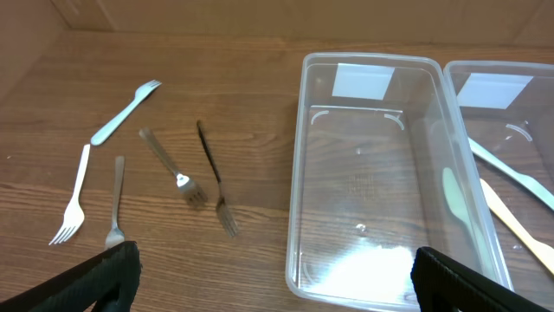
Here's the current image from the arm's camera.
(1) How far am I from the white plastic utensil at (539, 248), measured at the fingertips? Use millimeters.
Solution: About 402mm from the white plastic utensil at (539, 248).
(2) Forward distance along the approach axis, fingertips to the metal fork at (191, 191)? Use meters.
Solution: Approx. 0.261m.
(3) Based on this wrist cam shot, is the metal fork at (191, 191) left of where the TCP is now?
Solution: Yes
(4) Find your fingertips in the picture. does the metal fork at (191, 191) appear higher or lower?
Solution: The metal fork at (191, 191) is higher in the picture.
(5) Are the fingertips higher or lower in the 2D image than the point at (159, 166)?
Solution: The fingertips are lower in the 2D image.
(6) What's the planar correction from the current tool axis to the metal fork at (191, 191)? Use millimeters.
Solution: It's 120mm left and 144mm down in the gripper's frame.
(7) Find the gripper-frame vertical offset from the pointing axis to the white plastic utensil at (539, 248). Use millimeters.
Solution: Shift 173mm down.
